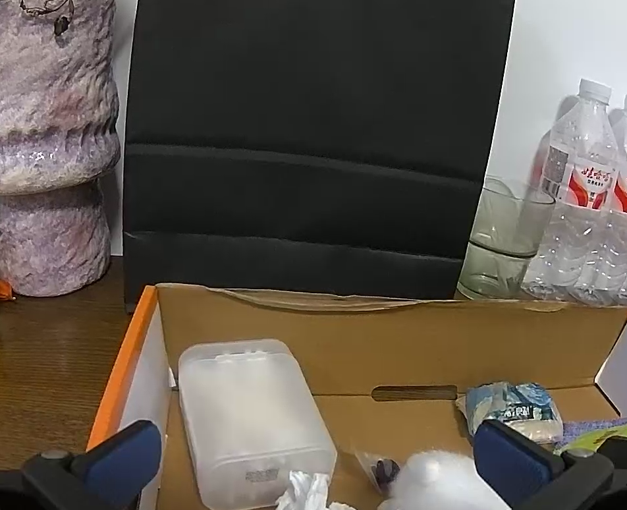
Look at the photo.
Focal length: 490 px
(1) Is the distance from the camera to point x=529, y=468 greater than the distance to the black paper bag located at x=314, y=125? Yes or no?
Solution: no
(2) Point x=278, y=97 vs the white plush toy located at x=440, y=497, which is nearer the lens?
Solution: the white plush toy located at x=440, y=497
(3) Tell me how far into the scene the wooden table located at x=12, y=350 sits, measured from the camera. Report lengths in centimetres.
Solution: about 29.6 cm
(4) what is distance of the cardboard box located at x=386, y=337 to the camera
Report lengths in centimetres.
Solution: about 28.5 cm
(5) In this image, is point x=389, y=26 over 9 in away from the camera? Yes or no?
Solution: yes
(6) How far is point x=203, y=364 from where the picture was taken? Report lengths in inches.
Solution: about 9.6 in
